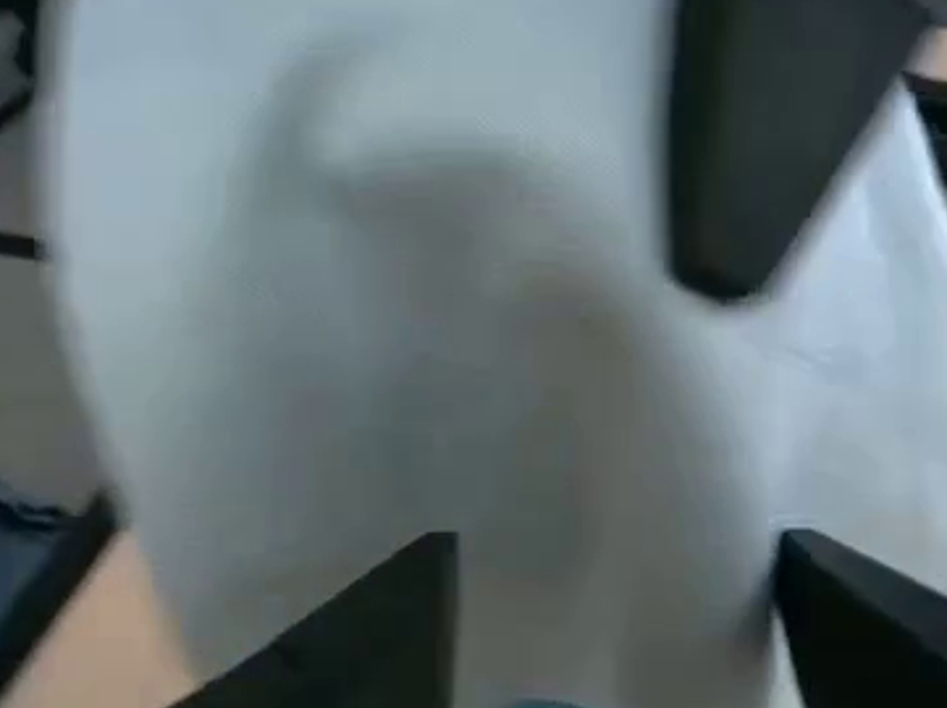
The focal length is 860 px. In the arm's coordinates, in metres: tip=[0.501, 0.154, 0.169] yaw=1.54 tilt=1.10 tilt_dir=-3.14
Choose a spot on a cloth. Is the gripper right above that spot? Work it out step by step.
Cloth: at (586, 439)
Going straight down, the gripper lands at: (637, 577)
Gap right in the picture ~ -0.005 m
Gap up in the picture ~ 0.008 m
Picture right, in the arm's axes = (cos(yaw), sin(yaw)) = (cos(1.54), sin(1.54)) = (0.031, 1.000)
Picture up, in the arm's axes = (-sin(yaw), cos(yaw)) = (-1.000, 0.031)
Move = gap right * picture right + gap up * picture up = -0.005 * (0.031, 1.000) + 0.008 * (-1.000, 0.031) = (-0.008, -0.005) m
Target = tip + move = (0.501, 0.154) + (-0.008, -0.005) = (0.493, 0.149) m
Length of the move = sqrt((-0.008)**2 + (-0.005)**2) = 0.009 m
Lined up (within 0.02 m)? 0.009 < 0.02, so yes
